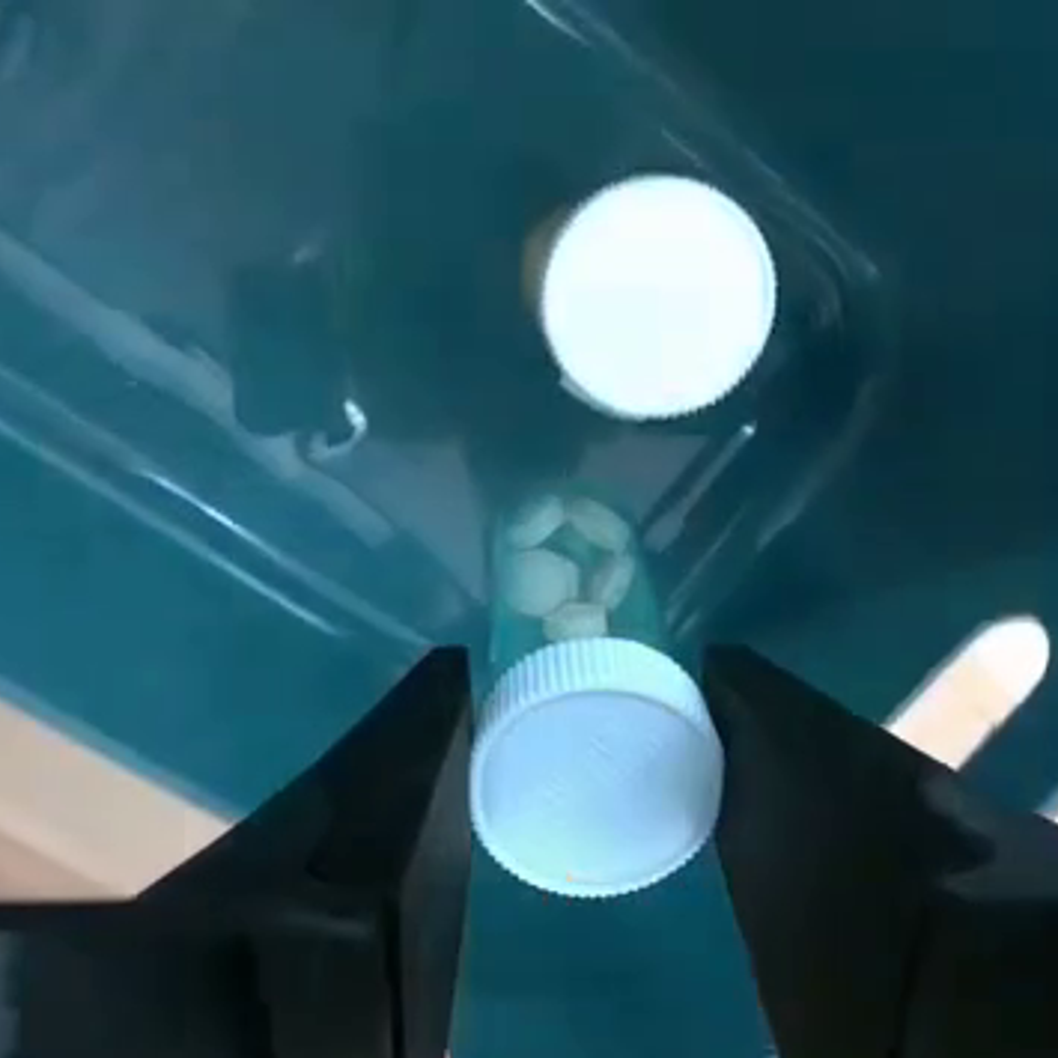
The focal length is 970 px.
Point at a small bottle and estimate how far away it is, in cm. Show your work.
Location: (594, 755)
Edge pixels: (493, 694), (698, 694)
Size in pixels = 698 - 493 = 205 px
Real size ≈ 2.0 cm
Distance = focal length · real size / size in pixels = 970 · 2.0 / 205 = 9.5 cm
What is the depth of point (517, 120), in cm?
15.4
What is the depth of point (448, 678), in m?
0.096
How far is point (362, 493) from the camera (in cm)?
17.5
